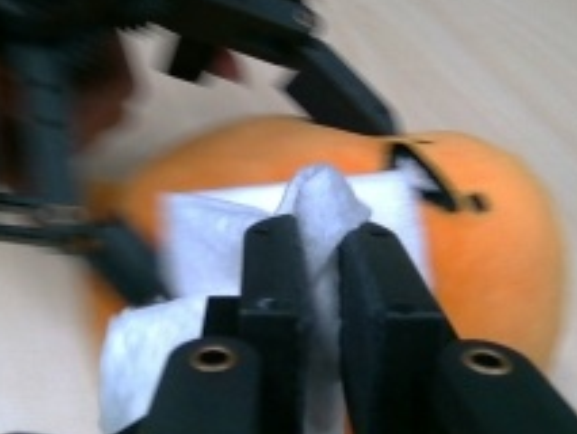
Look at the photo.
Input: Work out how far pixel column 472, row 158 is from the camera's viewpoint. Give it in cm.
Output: It's about 16.3 cm away.
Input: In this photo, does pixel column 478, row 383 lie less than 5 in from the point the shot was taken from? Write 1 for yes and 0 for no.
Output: 1
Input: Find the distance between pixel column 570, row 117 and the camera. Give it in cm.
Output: Looks like 32.1 cm.
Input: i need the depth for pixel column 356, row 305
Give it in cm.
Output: It's 8.3 cm away.
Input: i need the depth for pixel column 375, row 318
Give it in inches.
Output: Approximately 2.9 in.
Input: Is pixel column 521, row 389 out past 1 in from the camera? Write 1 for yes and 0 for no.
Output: 1
